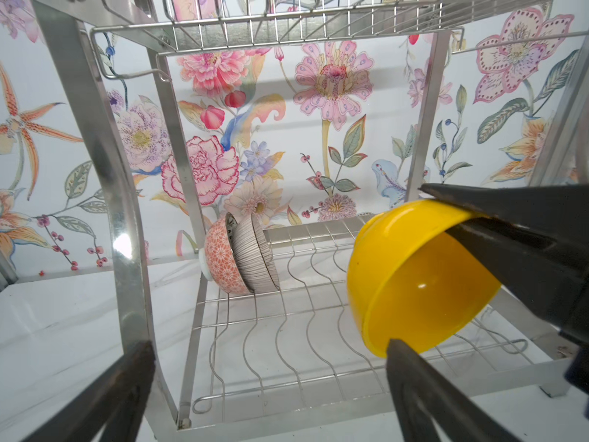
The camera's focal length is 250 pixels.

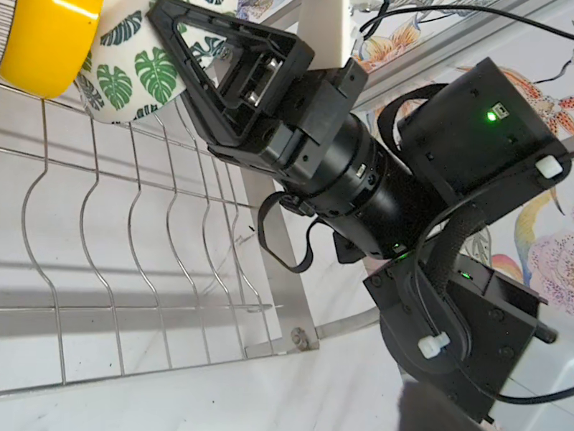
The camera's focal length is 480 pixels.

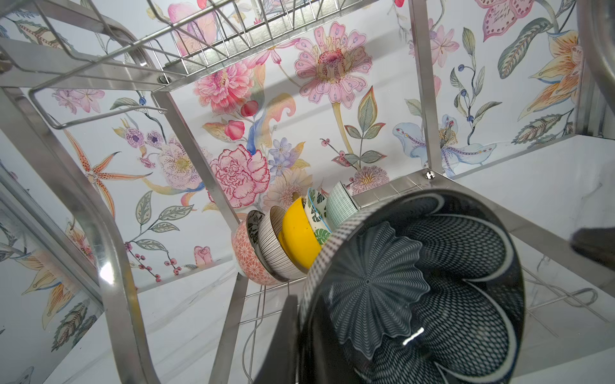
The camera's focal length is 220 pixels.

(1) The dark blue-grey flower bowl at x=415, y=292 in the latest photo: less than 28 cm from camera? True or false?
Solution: True.
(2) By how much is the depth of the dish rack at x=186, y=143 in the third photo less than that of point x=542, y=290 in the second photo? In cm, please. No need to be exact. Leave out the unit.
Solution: 37
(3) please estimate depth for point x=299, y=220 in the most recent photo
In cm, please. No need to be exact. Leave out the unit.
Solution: 29
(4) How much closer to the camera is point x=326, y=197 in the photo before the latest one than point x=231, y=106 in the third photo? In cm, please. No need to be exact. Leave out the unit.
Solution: 15
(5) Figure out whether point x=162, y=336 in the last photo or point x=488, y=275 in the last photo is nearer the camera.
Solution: point x=488, y=275 in the last photo
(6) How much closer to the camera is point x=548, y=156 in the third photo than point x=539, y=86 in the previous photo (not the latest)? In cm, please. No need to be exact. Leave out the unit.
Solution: 31
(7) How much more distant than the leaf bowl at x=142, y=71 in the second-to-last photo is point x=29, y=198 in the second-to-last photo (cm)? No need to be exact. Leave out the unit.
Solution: 5
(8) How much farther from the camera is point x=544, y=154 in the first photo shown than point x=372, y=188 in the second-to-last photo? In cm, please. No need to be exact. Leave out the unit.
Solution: 30
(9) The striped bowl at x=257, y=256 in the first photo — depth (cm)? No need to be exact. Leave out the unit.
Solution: 31
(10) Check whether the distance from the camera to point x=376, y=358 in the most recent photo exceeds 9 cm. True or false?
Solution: True.
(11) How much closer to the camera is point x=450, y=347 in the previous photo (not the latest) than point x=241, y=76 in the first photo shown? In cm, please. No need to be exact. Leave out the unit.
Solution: 14
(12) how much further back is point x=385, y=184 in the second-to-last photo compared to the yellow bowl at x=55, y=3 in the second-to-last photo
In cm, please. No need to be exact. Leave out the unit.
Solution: 8
